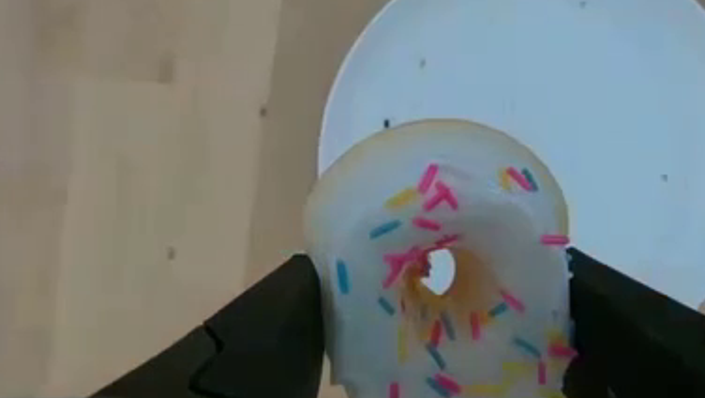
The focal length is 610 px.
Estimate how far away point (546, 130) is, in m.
0.287
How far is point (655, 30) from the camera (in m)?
0.276
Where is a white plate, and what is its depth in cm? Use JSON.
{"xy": [544, 40], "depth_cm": 28.3}
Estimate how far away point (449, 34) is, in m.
0.281
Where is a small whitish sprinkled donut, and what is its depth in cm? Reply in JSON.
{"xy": [435, 209], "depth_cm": 8.5}
